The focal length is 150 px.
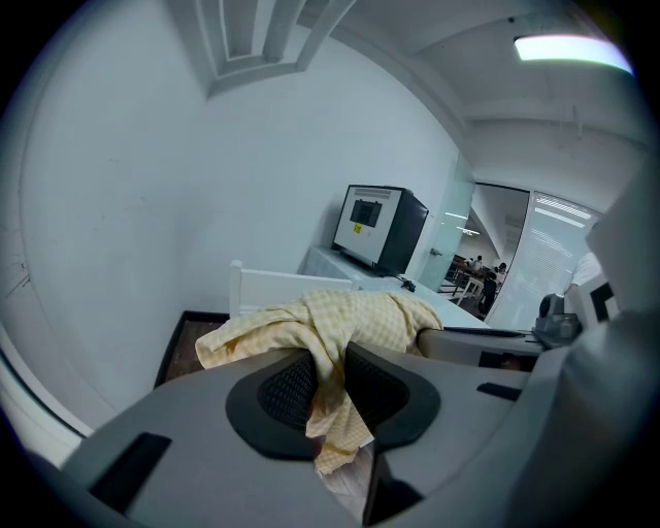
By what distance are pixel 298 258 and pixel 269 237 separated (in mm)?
269

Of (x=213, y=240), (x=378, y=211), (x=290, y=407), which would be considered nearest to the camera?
(x=290, y=407)

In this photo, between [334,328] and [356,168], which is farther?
[356,168]

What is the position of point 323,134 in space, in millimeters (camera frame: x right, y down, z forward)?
(-39, -922, 903)

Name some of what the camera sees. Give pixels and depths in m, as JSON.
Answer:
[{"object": "clothing", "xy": [340, 315], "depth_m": 0.103}]

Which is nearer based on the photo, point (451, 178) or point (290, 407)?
point (290, 407)

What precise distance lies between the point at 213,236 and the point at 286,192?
1.849ft

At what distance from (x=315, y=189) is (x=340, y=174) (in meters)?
0.236

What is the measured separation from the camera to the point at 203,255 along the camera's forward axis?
881 mm

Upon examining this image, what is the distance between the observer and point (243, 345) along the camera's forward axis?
93 millimetres

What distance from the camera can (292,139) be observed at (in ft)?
2.780

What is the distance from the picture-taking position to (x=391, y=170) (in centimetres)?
122.6

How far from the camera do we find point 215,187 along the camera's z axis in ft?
2.535

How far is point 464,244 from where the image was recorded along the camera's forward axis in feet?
11.795

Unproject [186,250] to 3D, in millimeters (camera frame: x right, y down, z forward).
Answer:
(-944, -103, 815)

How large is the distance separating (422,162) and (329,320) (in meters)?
1.946

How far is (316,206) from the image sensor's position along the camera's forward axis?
1093mm

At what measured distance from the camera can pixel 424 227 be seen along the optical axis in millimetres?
1649
